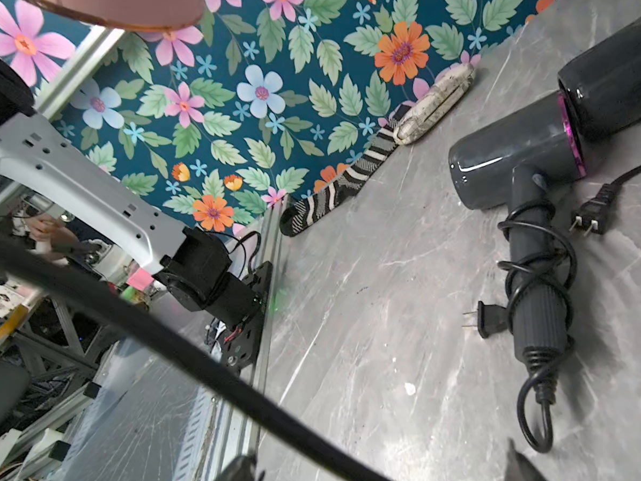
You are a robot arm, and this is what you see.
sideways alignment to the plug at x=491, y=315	Right by 10.1 centimeters.
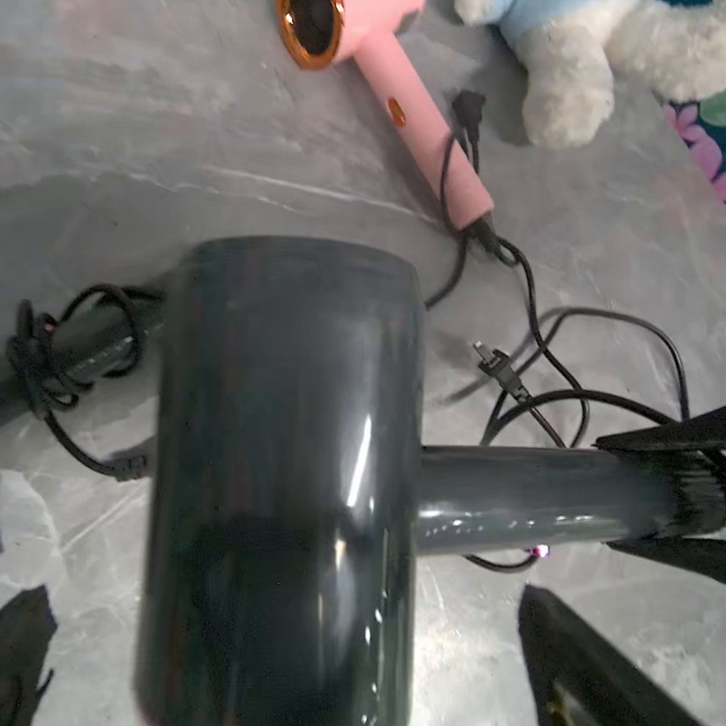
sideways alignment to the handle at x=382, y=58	Right by 7.0 centimeters.
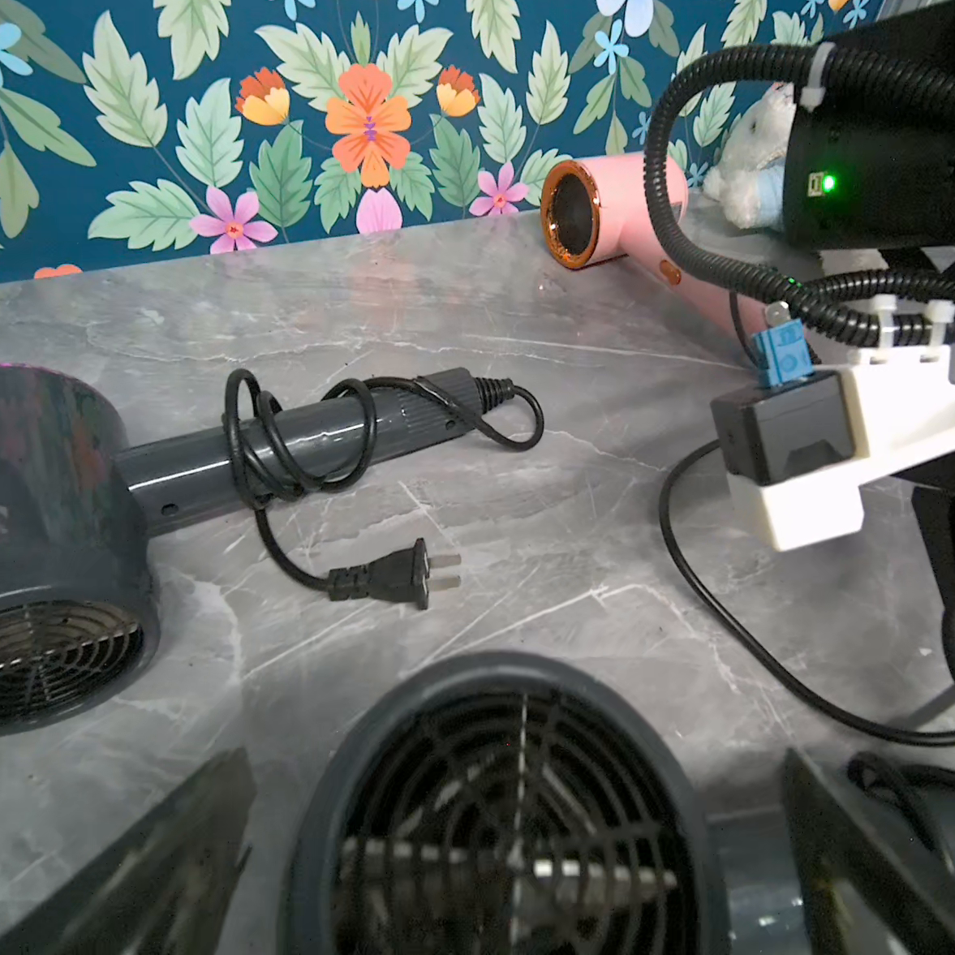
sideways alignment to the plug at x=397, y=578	Left by 5.4 centimeters.
